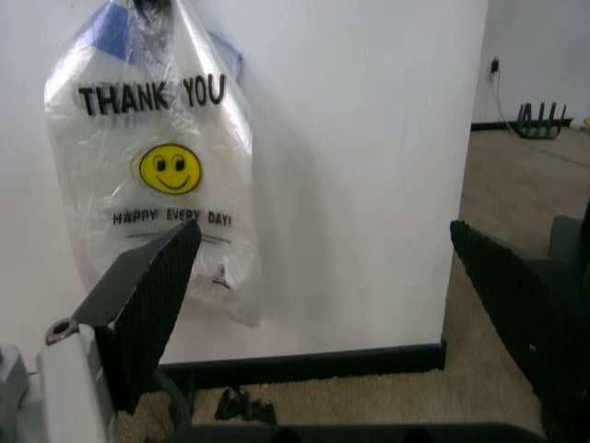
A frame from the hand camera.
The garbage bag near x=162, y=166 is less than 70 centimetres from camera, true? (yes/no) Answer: Yes.
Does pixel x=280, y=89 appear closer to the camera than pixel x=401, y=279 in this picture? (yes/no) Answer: Yes.
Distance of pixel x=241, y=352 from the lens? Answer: Roughly 68.6 centimetres.
